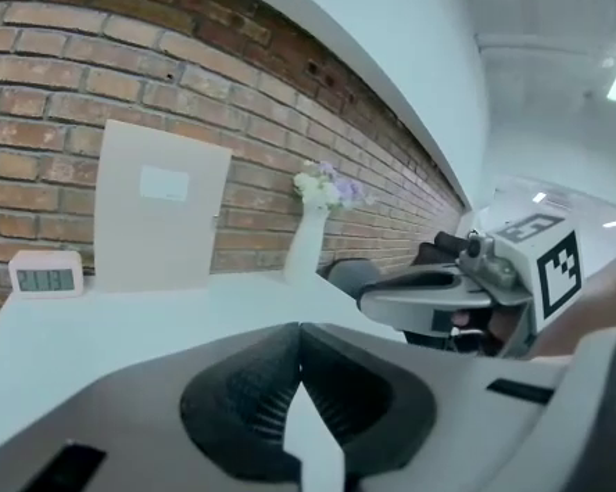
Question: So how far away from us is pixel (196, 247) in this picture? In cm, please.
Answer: Pixel (196, 247) sits about 42.1 cm away.

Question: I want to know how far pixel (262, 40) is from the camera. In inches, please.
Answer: Roughly 14.4 in.

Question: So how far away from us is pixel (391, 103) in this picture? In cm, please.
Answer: Looks like 65.7 cm.

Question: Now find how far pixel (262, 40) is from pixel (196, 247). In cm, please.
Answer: Roughly 53.0 cm in a straight line.

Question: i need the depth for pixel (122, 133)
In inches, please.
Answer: About 9.6 in from the camera.

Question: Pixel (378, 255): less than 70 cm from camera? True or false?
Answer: false

